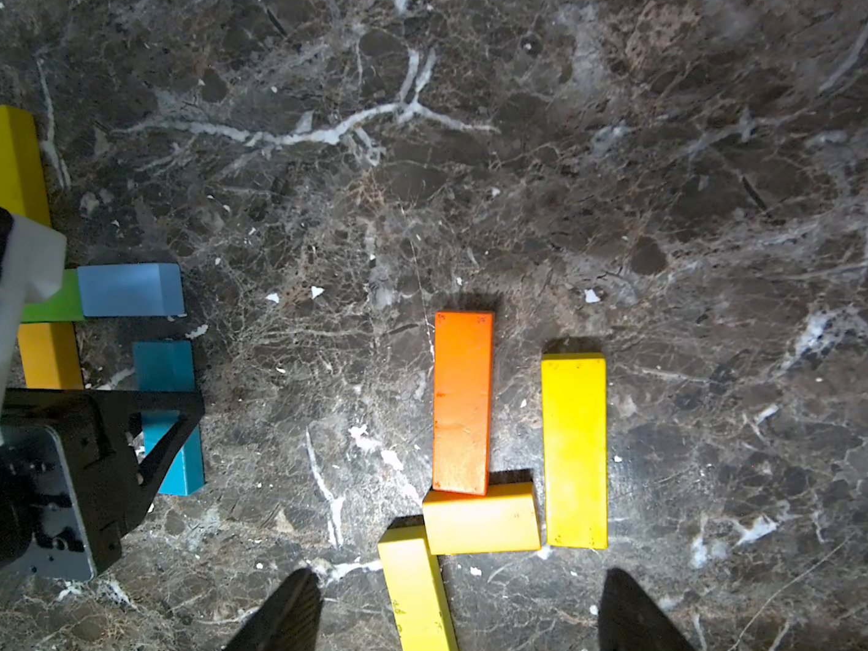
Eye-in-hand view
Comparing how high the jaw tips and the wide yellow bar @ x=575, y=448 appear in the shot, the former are lower.
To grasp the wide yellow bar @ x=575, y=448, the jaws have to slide right.
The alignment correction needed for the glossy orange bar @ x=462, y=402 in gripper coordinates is 0.1 inches to the right and 1.2 inches down.
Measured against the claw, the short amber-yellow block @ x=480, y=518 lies right.
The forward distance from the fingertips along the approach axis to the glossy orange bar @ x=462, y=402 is 4.5 inches.
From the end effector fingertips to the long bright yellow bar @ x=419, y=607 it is 6.5 inches.
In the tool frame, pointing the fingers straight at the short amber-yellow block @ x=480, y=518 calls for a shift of 0.5 inches to the right and 3.3 inches down.
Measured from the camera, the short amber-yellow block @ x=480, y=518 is 8.5 inches away.
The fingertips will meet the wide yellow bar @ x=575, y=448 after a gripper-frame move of 2.3 inches to the right, 1.7 inches down and 3.8 inches forward.
